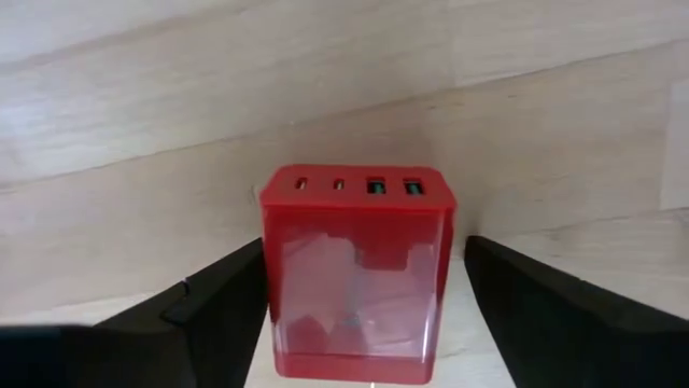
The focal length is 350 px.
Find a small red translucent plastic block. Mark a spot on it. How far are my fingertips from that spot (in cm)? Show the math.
Where the fingertips would meet: pixel (376, 251), depth ≈ 10.9 cm
Small red translucent plastic block: pixel (357, 274), depth ≈ 8.2 cm
Ahead = object depth − fingertip depth = 8.2 − 10.9 = -2.7 cm
Right of the fingertips ≈ -0.7 cm
Down from the fingertips ≈ 0.1 cm
Straight-line distance = √(ahead² + right² + down²) = √((-2.7)² + (-0.7)² + 0.1²) = 2.8 cm
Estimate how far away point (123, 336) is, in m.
0.04
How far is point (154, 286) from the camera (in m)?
0.12
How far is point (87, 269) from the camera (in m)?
0.12
